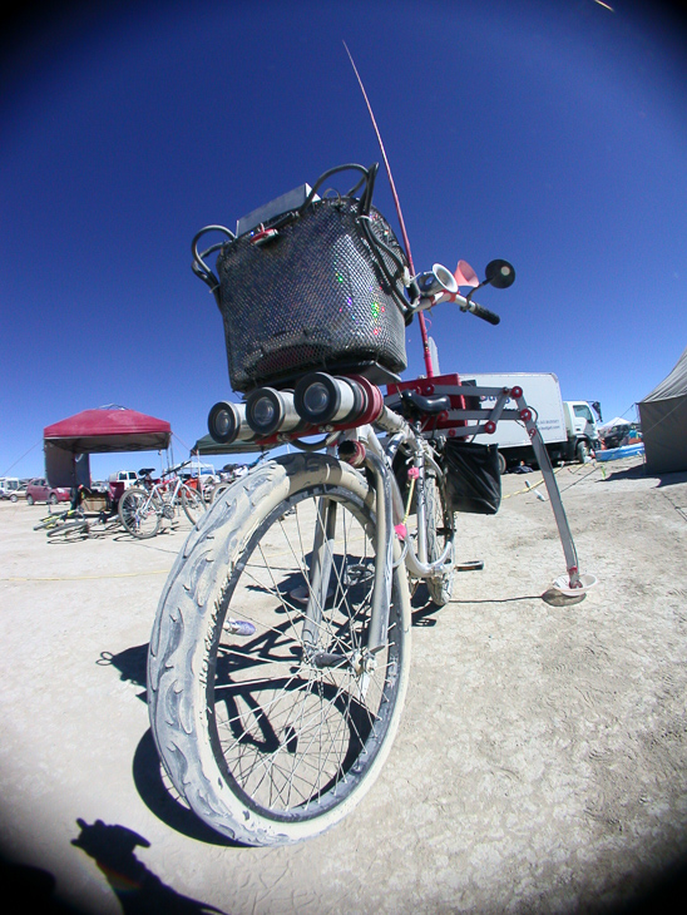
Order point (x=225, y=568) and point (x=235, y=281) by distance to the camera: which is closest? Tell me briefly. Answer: Should be point (x=225, y=568).
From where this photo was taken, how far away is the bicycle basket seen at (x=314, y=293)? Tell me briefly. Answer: Depth: 832 millimeters.
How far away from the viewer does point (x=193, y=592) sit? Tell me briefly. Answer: About 600 millimeters from the camera.
